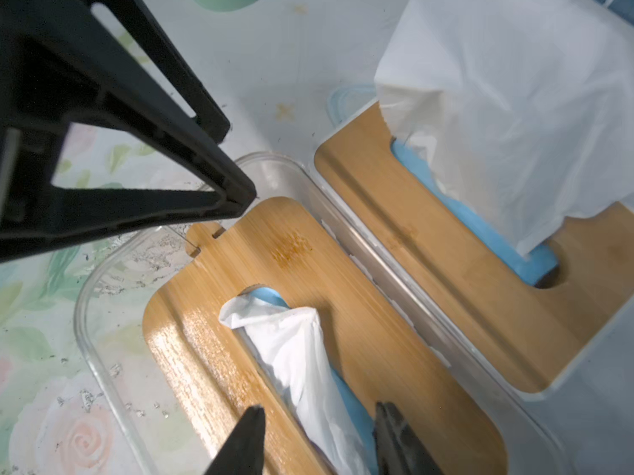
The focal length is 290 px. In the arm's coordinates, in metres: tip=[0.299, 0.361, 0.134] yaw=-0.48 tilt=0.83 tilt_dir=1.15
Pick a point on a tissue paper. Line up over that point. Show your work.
Tissue paper: pixel (288, 354)
Where the gripper would land: (318, 403)
Error right in the image ≈ -0.015 m
Error up in the image ≈ 0.019 m
Image right, in the arm's axes = (cos(yaw), sin(yaw)) = (cos(-0.48), sin(-0.48)) = (0.887, -0.462)
Image up, in the arm's axes = (-sin(yaw), cos(yaw)) = (0.462, 0.887)
Move = error right · image right + error up · image up = -0.015 · (0.887, -0.462) + 0.019 · (0.462, 0.887) = (-0.005, 0.024) m
New position = tip + move = (0.299, 0.361) + (-0.005, 0.024) = (0.294, 0.385) m
Distance to move = √((-0.005)² + 0.024²) = 0.025 m
Lined up to begin with (within 0.02 m)? 0.025 ≥ 0.02, so no
